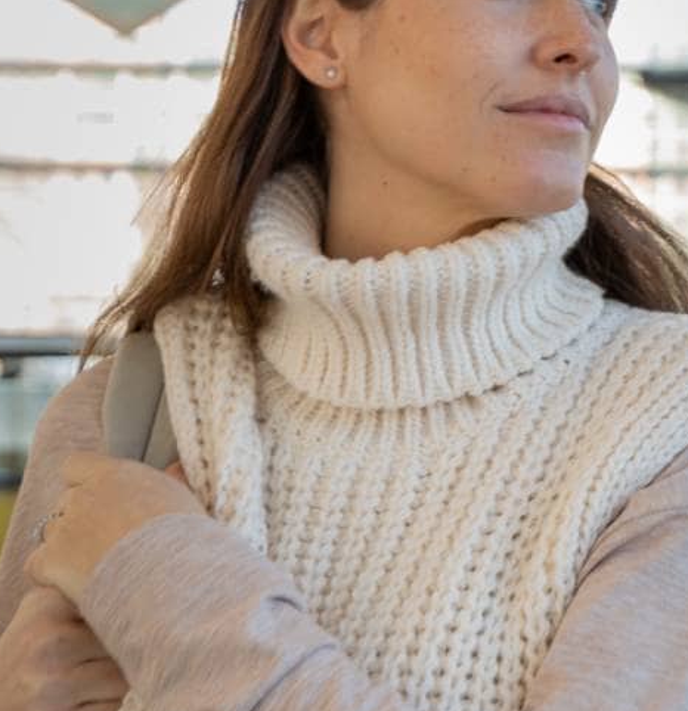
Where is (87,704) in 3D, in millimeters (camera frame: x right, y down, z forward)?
(-141, 192, 1330)

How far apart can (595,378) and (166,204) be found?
0.43 m

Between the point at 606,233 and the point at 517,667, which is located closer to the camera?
the point at 517,667

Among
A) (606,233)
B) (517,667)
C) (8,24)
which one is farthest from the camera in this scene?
(8,24)

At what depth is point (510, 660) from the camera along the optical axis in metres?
1.27

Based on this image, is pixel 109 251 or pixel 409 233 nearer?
pixel 409 233

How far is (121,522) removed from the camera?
1292 millimetres

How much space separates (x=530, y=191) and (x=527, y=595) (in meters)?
0.25

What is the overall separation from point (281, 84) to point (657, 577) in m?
0.48

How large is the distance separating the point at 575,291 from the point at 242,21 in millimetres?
311

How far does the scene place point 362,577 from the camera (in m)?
1.33

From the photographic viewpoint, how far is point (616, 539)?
4.17 ft

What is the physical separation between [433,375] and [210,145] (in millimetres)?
285

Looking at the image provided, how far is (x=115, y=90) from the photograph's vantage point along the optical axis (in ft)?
57.8

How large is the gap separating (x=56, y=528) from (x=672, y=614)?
1.13ft

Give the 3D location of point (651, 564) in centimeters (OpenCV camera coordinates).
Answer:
(16, 11, 126)

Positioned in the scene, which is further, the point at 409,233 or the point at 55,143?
the point at 55,143

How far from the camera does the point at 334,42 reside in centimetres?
150

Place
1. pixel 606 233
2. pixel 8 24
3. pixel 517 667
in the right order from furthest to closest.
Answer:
pixel 8 24, pixel 606 233, pixel 517 667

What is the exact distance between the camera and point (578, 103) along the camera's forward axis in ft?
4.58

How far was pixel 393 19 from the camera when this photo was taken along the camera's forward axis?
144 cm

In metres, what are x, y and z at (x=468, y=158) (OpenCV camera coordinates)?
(0.07, -0.12, 1.40)

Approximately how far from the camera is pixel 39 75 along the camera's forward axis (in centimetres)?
1762
